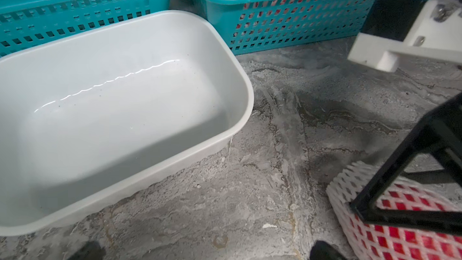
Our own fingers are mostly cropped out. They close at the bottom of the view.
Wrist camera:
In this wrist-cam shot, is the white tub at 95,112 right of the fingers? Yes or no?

no

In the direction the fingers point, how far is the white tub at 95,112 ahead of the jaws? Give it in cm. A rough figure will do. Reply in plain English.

The forward distance from the fingertips along the gripper's axis to the white tub at 95,112 is 18 centimetres.

